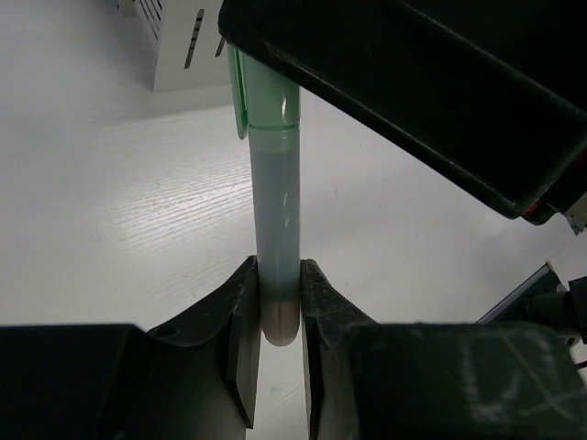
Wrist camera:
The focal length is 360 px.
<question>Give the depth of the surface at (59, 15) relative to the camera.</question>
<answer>about 14 in</answer>
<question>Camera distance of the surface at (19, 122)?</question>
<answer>about 13 in</answer>
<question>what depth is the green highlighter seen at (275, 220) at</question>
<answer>about 4 in</answer>
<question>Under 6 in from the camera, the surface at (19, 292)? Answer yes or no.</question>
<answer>no</answer>
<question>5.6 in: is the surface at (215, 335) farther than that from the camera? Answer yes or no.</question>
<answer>no</answer>
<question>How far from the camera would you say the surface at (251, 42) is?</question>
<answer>about 3 in</answer>
